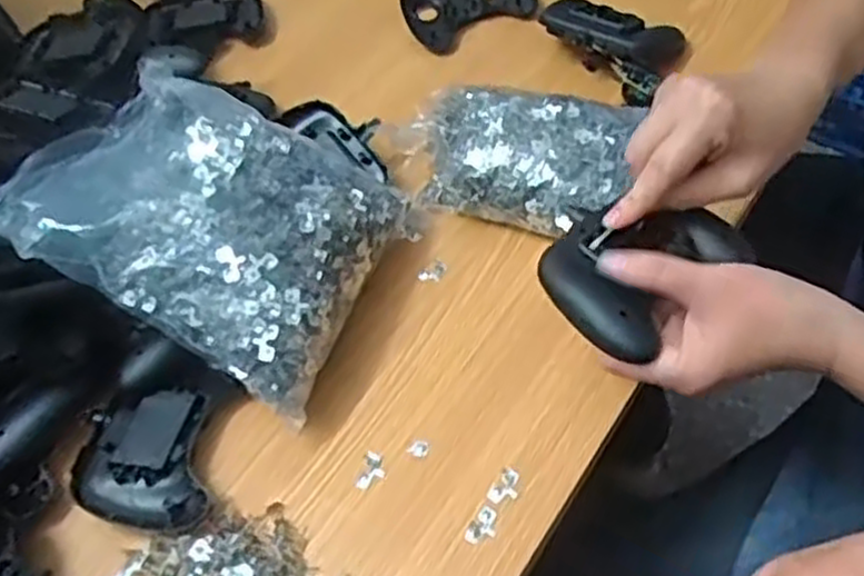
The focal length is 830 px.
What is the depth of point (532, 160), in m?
0.588
